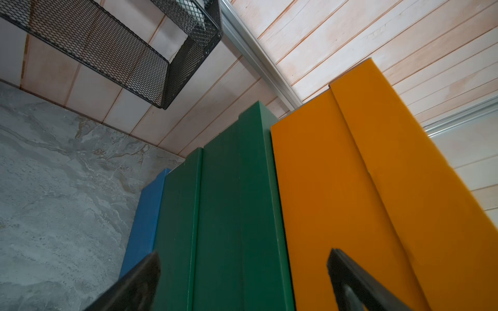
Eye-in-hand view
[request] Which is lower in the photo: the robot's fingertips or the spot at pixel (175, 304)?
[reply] the spot at pixel (175, 304)
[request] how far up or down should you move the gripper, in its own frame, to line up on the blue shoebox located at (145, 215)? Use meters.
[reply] 0.169 m down
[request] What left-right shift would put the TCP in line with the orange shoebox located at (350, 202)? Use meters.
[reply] 0.078 m to the right
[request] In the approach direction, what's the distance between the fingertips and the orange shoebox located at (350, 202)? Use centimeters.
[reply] approximately 3.9 cm
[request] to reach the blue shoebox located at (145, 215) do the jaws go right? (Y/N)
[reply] N
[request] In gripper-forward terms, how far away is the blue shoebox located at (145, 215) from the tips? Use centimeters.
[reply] approximately 20.6 cm
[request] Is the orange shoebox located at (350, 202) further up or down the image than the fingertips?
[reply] up
